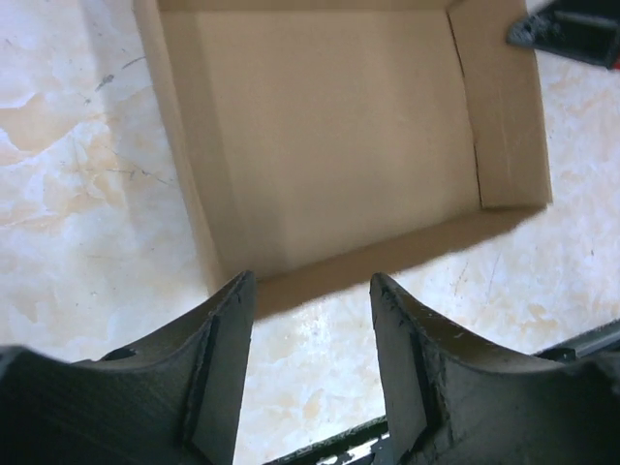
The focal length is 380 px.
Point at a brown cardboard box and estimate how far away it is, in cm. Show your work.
Pixel: (336, 128)
Endpoints: (176, 161), (539, 88)
Apparent size = √((539 - 176)² + (161 - 88)²) = 370 px
Physical size ≈ 27.1 cm
Distance = focal length · physical size / apparent size = 380 · 27.1 / 370 = 27.8 cm
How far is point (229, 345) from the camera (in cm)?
10.5
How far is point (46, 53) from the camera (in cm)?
20.9
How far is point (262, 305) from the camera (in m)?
0.233
